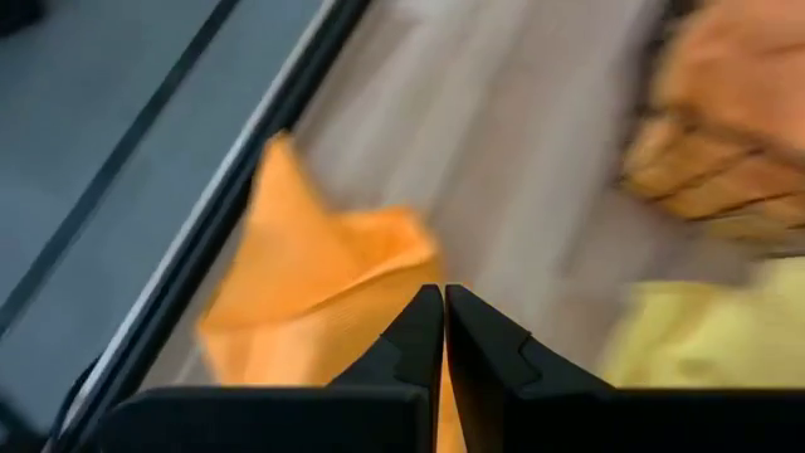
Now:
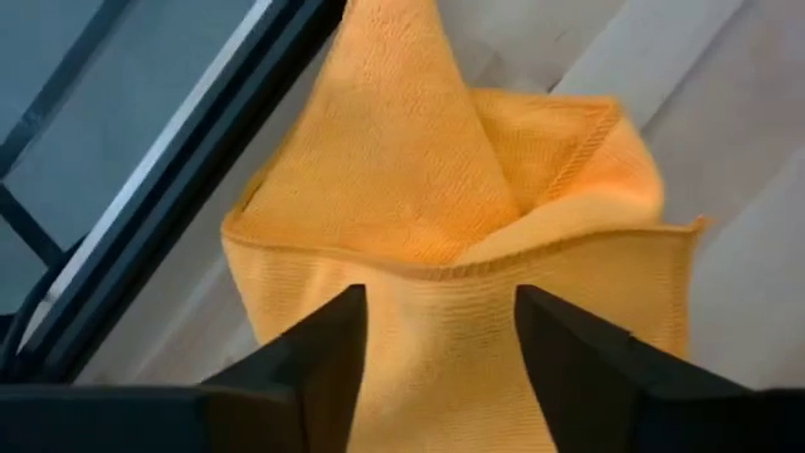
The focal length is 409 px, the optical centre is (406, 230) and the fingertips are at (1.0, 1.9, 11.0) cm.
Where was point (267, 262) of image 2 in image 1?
[227, 338]
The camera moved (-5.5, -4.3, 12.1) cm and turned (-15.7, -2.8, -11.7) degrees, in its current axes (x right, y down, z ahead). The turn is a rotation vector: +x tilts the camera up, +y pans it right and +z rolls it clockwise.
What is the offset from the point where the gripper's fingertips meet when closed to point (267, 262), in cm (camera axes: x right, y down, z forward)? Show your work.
Same point in image 1: (227, 338)
Lens distortion: small
Corrected for the turn = (227, 338) rotated by (15.7, 2.8, 11.7) degrees = (248, 189)
Shift in y = 189 − 262 = -73 px
Pixels from centre = 189 − 230 = -41 px
Depth = (focal length × move down − pixels from centre × move ahead) / shift = (409 × (-4.3) − (-41) × 12.1) / (-73) = (-1758.7 − (-496.1)) / (-73) = -1262.6 / (-73) = 17.3 cm
Right of the camera = (x − centre x) × depth / focal length = (267 − 406) × 17.3 / 409 = -5.9 cm
Down from the camera = (y − centre y) × depth / focal length = (262 − 230) × 17.3 / 409 = 1.4 cm
Offset = (right, down, depth) − fingertips = (-5.9, 1.4, 17.3) − (1.0, 1.9, 11.0) = (-6.9, -0.5, 6.3) cm
Between the fingers? no
